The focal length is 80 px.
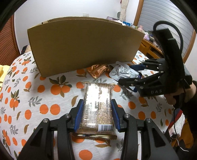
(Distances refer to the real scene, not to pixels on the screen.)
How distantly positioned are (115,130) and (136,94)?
0.334ft

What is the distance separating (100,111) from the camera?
4.02 inches

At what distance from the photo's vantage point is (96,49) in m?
0.161

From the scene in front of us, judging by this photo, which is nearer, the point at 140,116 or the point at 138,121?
the point at 138,121

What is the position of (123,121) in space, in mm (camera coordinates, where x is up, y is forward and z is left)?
(-43, 69, -27)

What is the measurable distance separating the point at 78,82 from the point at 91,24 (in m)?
0.121

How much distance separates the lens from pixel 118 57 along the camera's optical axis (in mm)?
213

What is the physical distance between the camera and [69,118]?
2.73 inches

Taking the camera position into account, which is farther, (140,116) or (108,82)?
(108,82)

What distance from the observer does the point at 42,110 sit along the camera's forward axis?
0.341ft

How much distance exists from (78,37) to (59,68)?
0.081m

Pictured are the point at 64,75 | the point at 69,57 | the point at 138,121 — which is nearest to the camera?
the point at 138,121

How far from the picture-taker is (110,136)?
9.3cm

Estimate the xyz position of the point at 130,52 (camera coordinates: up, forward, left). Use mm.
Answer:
(97, 217, -105)

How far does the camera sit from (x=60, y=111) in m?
0.113

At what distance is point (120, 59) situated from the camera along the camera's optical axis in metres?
0.226

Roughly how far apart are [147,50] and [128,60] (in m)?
1.183

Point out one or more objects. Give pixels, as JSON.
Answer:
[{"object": "clear grain packet", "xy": [97, 104]}]
